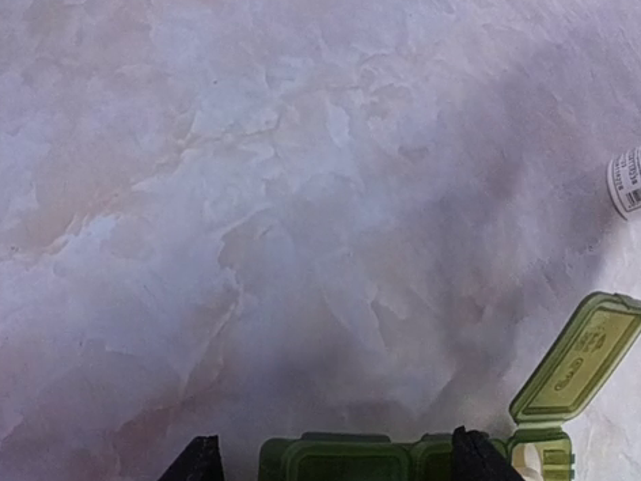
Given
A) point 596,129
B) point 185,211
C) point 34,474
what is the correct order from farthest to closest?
point 596,129, point 185,211, point 34,474

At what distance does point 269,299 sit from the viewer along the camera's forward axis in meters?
0.117

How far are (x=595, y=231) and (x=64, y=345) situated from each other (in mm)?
197

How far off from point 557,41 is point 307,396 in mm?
222

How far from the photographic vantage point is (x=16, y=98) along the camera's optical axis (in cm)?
10.3

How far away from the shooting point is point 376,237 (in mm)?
135

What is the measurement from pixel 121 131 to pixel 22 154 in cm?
2.7

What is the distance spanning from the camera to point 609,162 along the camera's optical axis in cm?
20.2

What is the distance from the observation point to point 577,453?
0.145 metres

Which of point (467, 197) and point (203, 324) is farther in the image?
point (467, 197)

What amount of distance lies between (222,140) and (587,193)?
0.157 m

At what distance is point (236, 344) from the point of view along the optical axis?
11.1cm

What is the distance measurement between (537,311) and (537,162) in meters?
0.062

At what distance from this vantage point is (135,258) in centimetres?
10.6

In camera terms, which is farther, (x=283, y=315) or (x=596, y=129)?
(x=596, y=129)

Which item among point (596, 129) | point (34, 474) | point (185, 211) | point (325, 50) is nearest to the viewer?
point (34, 474)

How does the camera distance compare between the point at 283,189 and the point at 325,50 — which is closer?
the point at 283,189

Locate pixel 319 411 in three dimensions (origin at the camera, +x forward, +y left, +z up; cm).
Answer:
(11.4, 0.0, -4.2)

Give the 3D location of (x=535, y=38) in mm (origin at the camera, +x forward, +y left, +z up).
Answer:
(211, -109, 101)

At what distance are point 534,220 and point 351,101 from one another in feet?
0.268

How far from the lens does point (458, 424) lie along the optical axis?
129mm

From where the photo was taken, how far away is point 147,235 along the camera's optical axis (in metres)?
0.109

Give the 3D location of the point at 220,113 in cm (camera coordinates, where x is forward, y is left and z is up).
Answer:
(12.6, 2.7, 3.5)
